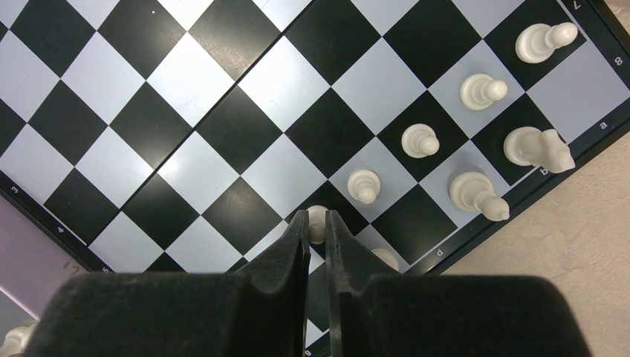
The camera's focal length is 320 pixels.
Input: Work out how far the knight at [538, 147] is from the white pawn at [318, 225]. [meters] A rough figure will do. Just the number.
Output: 0.10
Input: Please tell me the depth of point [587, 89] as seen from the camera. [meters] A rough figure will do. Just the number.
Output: 0.14
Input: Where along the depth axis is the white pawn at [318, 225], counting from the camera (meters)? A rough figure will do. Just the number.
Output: 0.16
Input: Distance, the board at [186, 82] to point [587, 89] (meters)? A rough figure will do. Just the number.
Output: 0.19
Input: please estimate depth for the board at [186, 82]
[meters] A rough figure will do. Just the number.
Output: 0.15
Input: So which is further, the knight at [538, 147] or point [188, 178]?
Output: point [188, 178]
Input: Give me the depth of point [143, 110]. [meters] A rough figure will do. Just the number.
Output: 0.16
